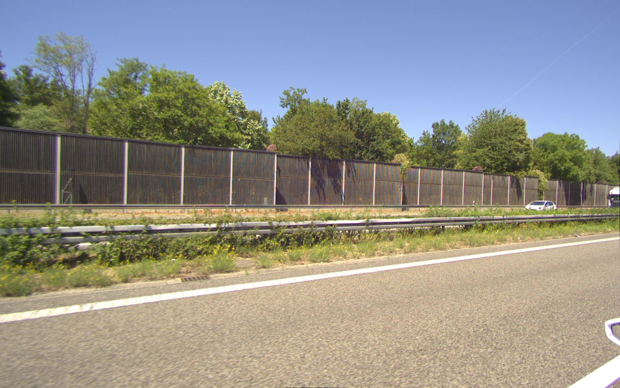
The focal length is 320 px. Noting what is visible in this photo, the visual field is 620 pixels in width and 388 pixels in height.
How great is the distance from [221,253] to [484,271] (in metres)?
5.37

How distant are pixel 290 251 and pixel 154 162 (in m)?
21.4

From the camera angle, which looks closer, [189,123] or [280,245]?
[280,245]

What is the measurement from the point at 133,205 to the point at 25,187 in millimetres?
6550

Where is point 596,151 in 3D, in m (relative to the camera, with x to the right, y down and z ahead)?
(63.24, -9.50, 70.83)

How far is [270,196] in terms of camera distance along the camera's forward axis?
2910 centimetres

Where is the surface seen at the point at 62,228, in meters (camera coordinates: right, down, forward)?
(-4.63, 0.57, 5.89)

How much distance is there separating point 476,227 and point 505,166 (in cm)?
4810

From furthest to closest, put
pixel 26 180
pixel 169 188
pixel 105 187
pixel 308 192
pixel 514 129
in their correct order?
pixel 514 129 > pixel 308 192 > pixel 169 188 > pixel 105 187 > pixel 26 180

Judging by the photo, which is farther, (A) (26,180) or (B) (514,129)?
(B) (514,129)

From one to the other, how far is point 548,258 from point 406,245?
3.46 metres

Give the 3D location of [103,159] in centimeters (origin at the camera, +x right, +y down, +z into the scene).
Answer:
(-1525, -261, 2326)

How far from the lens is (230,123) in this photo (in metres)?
33.5

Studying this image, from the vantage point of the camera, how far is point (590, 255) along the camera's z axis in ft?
28.0

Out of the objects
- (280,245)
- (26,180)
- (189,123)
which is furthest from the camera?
(189,123)

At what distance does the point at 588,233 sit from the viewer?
14.1m

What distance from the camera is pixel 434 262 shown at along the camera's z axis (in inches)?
285

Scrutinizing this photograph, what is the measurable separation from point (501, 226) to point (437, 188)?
30.1 meters

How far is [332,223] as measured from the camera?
357 inches

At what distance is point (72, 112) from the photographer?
2448 cm

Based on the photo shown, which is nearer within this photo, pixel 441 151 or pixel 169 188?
pixel 169 188

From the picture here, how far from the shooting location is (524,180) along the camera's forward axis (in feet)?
173

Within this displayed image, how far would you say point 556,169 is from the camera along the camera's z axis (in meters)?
59.7
